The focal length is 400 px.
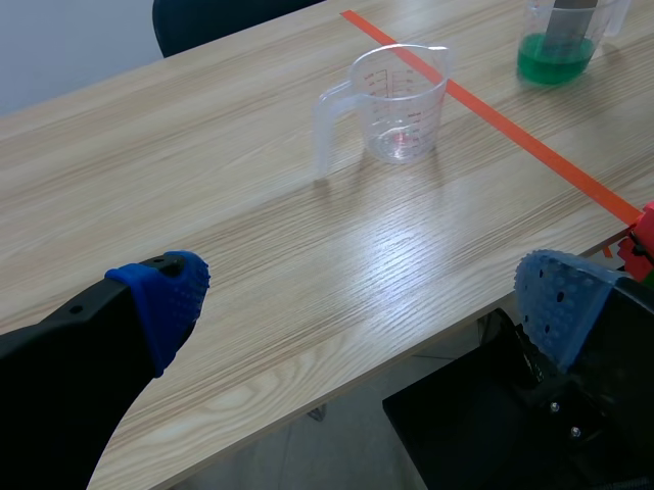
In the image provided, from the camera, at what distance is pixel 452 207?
367 mm

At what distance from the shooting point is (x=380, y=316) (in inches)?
12.27

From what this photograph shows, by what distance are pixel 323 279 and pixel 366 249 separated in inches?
1.82

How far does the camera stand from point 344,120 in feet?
1.529

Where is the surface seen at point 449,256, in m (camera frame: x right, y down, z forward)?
(0.099, 0.003, 0.335)

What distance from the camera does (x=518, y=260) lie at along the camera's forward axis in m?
0.324

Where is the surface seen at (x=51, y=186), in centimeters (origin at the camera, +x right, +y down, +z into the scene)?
(-32.6, -7.8, 46.4)

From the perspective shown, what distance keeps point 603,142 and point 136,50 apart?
957mm

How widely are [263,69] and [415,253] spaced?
37.8cm

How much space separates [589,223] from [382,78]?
0.769 feet

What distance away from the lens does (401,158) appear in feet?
1.328

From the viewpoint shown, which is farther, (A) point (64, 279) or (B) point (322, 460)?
(B) point (322, 460)

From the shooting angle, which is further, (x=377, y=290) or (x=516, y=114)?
(x=516, y=114)

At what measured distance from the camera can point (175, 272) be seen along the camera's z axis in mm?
98

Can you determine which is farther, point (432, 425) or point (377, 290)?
point (432, 425)

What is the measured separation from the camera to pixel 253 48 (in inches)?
23.79

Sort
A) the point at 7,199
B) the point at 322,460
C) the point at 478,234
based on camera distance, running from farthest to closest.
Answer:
the point at 322,460
the point at 7,199
the point at 478,234

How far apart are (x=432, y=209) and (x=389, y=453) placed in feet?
2.431

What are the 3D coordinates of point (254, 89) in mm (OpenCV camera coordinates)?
(-101, -219, 534)

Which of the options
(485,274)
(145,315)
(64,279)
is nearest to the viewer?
(145,315)

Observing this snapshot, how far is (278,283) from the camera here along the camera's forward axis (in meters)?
0.342

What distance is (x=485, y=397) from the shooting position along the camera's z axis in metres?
0.504

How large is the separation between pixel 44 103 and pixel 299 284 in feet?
1.752
